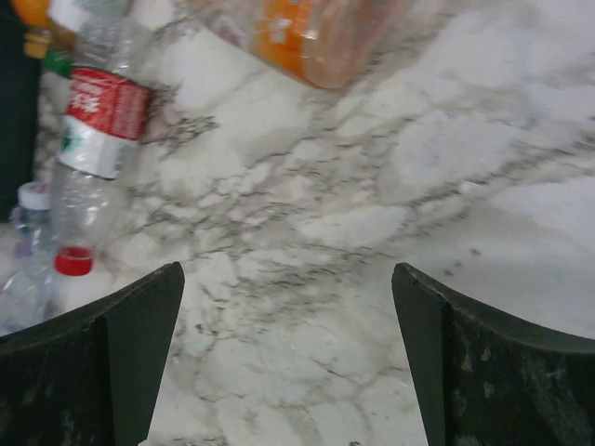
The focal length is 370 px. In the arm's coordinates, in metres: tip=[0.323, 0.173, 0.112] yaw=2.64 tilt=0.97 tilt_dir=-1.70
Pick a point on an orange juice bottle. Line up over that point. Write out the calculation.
Orange juice bottle: at (319, 41)
Going straight down, the gripper lands at: (365, 255)
Gap right in the picture ≈ -0.002 m
Gap up in the picture ≈ 0.114 m
Picture right, in the arm's axes = (cos(yaw), sin(yaw)) = (cos(2.64), sin(2.64)) = (-0.877, 0.481)
Picture up, in the arm's axes = (-sin(yaw), cos(yaw)) = (-0.481, -0.877)
Move = gap right * picture right + gap up * picture up = -0.002 * (-0.877, 0.481) + 0.114 * (-0.481, -0.877) = (-0.053, -0.101) m
Goal = tip + move = (0.323, 0.173) + (-0.053, -0.101) = (0.270, 0.072) m
Distance to move = sqrt((-0.053)^2 + (-0.101)^2) = 0.114 m
Lined up to begin with (within 0.02 m)? 0.114 >= 0.02, so no
